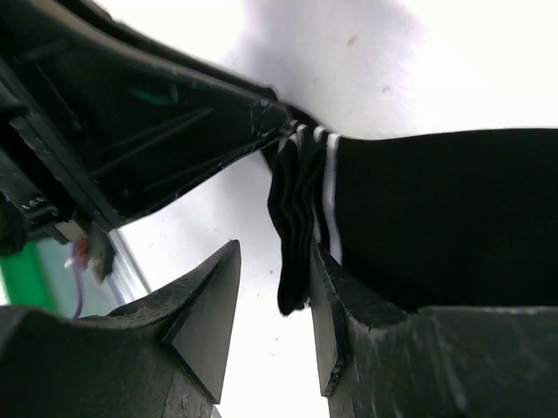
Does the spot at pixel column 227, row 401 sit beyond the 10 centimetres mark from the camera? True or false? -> True
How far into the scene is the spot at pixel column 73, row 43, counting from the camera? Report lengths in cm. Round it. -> 10
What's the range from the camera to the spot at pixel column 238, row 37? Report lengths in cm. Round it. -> 18
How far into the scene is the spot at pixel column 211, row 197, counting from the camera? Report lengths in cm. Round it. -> 23
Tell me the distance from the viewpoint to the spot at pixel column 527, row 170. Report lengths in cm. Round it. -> 10
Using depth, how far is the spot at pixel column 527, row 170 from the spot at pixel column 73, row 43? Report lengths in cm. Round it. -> 14
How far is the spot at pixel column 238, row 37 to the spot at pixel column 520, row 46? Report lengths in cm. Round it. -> 13
